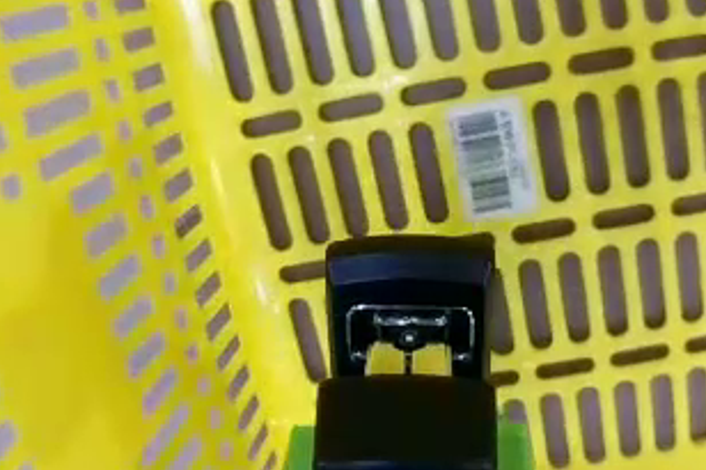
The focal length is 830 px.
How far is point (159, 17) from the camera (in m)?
0.257
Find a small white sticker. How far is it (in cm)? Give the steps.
Position in the image: (487, 134)
Endpoints: (483, 104), (502, 215)
Size in the image = sqrt((502 - 483)^2 + (215 - 104)^2) = 113 px
Physical size: about 3.8 cm
Distance = focal length * physical size / size in the image = 830 * 3.8 / 113 = 27.9 cm
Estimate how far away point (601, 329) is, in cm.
28.8
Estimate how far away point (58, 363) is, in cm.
18.6
